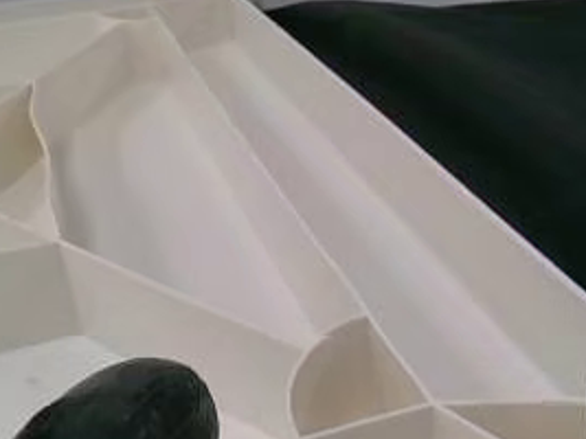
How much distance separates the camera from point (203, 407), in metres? Around 0.098 m.
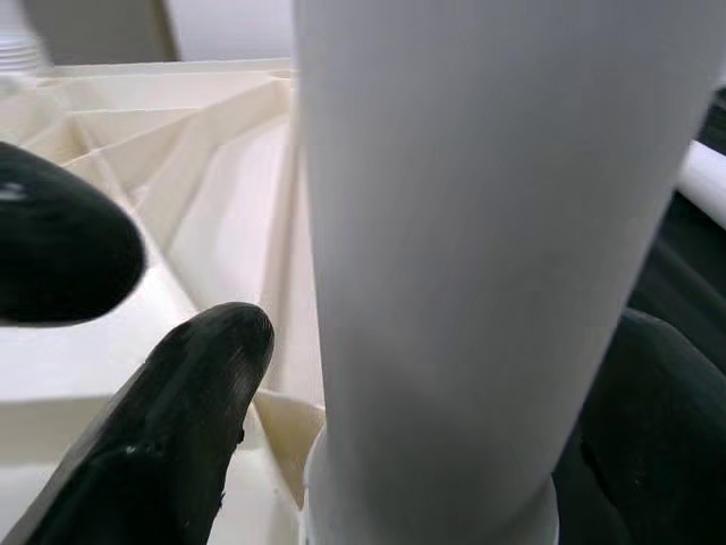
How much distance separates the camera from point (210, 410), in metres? Around 0.067 m.
